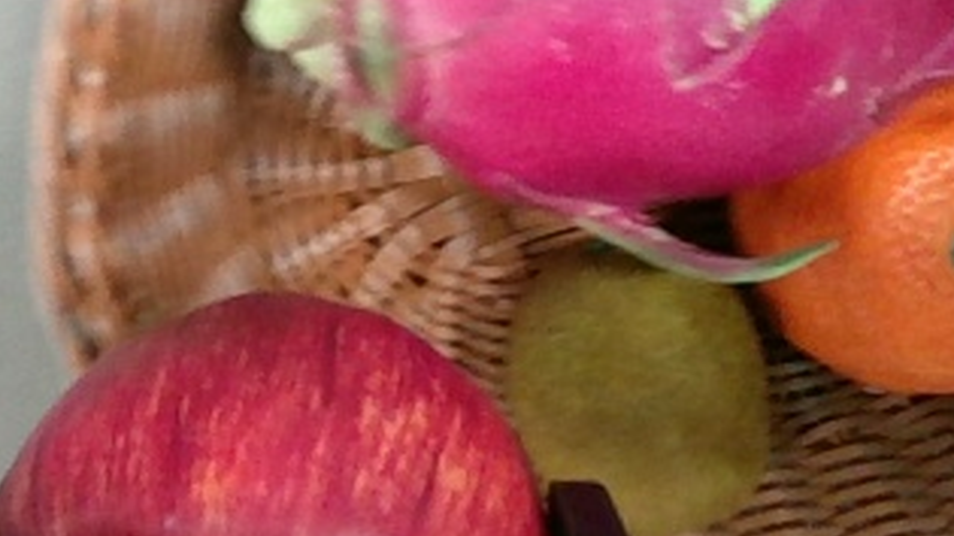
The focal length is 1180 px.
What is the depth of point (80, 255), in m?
0.242
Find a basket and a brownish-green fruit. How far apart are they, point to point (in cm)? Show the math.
Basket: pixel (152, 80), depth ≈ 24.9 cm
Brownish-green fruit: pixel (637, 395), depth ≈ 25.1 cm
Offset in the image plane ≈ 12.3 cm
Depth offset = 25.1 − 24.9 = 0.2 cm
Straight-line distance = √(offset in the image plane² + depth offset²) = √(12.3² + 0.2²) = 12.3 cm
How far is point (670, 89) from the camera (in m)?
0.195
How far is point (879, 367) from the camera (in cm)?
24.2
